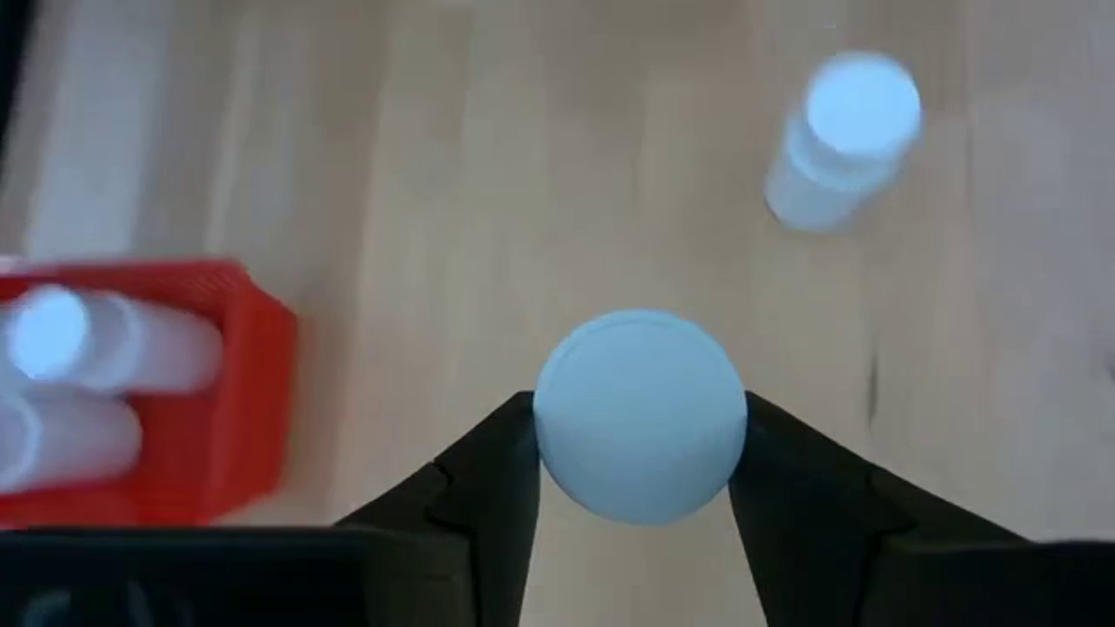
1. How much is the distance from the white cap at (640, 403) to the red basket at (241, 410)? (Unit: centimetres) Roughly is fine.
21
2. How do the small white cylindrical bottle at (854, 128) and the white cap at (640, 403) compare, which is closer to the camera?
white cap
3. Give me a length estimate for the small white cylindrical bottle at (854, 128). (Unit: centimetres) Roughly is fine.
8
